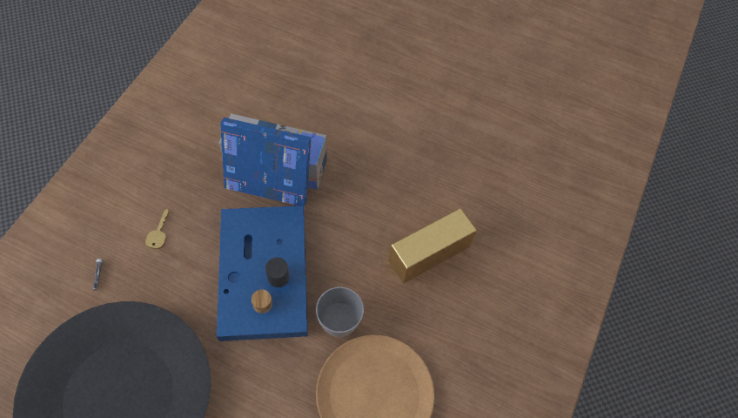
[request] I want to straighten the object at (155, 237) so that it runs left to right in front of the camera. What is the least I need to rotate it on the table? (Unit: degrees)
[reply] Roughly 79 degrees
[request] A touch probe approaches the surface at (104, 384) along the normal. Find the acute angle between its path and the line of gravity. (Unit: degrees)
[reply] Roughly 0 degrees
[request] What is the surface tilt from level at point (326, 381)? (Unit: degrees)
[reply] Roughly 24 degrees
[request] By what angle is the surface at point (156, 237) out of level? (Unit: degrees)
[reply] Roughly 0 degrees
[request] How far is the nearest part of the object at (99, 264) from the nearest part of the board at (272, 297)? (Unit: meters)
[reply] Roughly 0.145 meters
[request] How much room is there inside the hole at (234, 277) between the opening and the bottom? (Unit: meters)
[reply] Roughly 0.004 meters
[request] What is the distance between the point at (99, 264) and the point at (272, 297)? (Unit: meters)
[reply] Roughly 0.223 meters
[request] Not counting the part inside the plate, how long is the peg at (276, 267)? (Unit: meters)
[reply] Roughly 0.031 meters
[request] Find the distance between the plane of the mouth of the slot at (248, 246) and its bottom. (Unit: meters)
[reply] Roughly 0.012 meters
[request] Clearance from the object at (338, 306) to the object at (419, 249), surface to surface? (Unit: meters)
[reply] Roughly 0.065 meters
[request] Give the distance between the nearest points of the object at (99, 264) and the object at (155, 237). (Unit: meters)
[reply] Roughly 0.053 meters
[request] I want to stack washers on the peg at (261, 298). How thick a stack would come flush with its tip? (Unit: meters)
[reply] Roughly 0.019 meters
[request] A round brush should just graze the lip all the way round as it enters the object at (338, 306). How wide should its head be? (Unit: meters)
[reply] Roughly 0.053 meters
